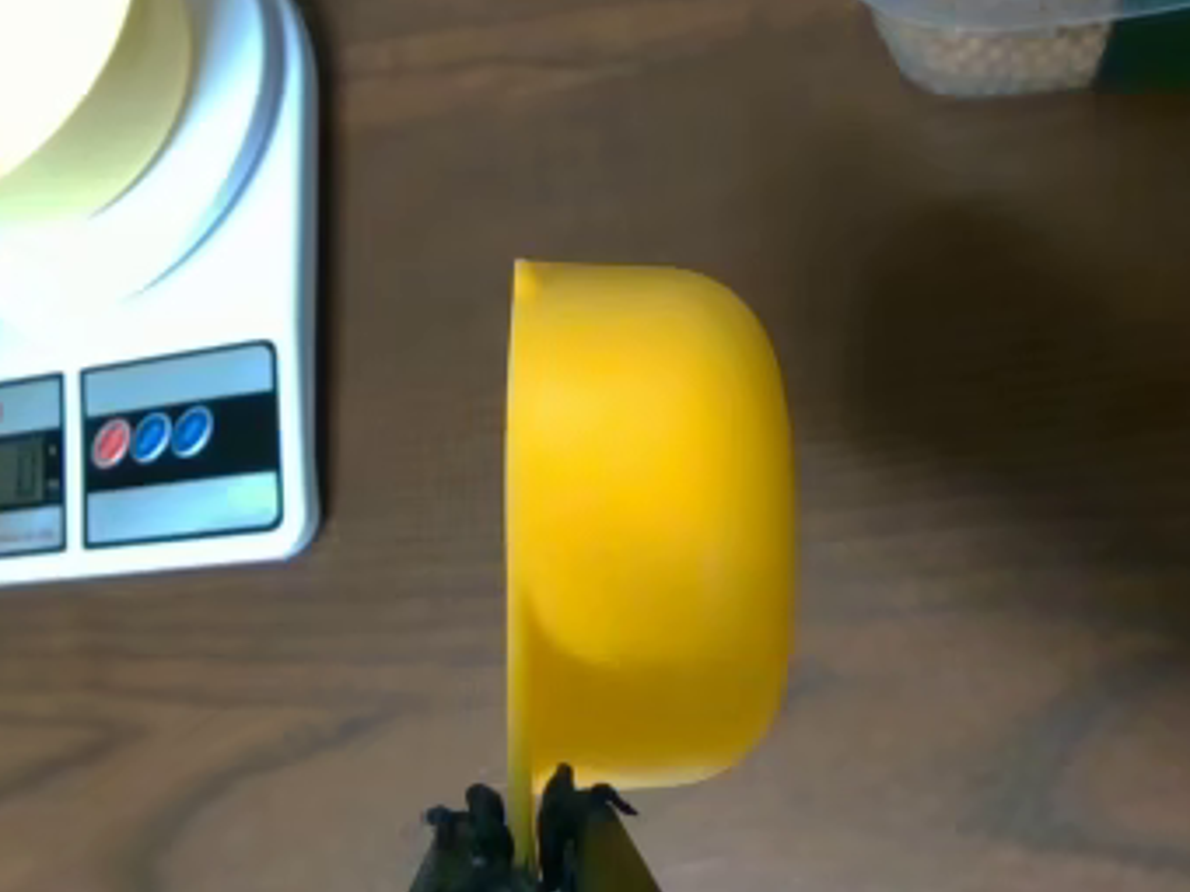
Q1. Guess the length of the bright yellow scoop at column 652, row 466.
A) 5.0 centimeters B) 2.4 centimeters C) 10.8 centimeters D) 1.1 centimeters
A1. A

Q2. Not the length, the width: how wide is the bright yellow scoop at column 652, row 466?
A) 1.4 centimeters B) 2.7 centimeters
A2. B

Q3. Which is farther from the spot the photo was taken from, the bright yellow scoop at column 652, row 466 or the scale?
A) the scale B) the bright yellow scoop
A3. A

